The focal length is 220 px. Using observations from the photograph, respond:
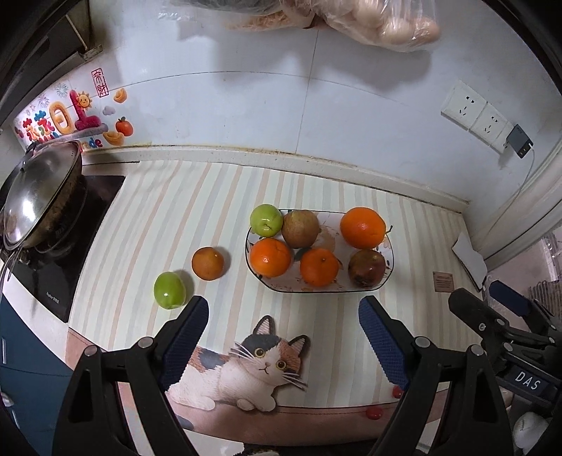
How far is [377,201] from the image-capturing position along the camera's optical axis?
1.566ft

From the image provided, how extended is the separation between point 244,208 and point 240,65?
28.4cm

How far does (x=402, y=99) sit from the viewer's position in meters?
0.291

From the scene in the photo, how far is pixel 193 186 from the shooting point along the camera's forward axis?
1.468 ft

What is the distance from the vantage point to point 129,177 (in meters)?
0.446

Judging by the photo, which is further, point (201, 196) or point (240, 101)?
point (201, 196)

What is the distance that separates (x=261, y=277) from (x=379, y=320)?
0.263 m

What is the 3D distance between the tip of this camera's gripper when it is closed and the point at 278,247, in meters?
0.203

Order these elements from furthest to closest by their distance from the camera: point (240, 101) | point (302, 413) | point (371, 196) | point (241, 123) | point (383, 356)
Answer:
point (371, 196) > point (241, 123) > point (240, 101) > point (302, 413) > point (383, 356)

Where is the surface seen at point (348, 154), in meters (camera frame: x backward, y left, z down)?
(-0.438, -0.148, -0.187)

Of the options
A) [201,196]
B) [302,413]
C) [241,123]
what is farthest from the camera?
[201,196]

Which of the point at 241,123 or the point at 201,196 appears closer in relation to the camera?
the point at 241,123

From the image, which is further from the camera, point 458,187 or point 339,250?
point 458,187

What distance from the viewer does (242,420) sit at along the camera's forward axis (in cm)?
24.5

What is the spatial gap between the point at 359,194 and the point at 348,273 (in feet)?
0.722

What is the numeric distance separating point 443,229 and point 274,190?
1.514 ft

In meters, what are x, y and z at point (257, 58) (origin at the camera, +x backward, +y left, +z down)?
(-0.266, 0.042, -0.304)

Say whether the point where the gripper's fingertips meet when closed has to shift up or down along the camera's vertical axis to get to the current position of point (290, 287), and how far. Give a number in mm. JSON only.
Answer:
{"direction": "down", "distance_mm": 45}

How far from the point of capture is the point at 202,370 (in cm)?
28.0

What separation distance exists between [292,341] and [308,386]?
0.269 feet

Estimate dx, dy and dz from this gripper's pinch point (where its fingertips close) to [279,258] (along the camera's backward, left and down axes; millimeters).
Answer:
(-194, 5, -4)

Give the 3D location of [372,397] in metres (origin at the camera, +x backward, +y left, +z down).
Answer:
(-0.275, -0.157, 0.277)

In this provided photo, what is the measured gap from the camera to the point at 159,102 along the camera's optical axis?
33.9 cm

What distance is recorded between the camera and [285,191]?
1.518ft

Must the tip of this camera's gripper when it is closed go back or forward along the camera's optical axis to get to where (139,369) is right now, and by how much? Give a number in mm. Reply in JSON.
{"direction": "back", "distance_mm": 78}

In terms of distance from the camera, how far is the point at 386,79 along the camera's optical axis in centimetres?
26.5

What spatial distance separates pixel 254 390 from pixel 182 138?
1.773 ft
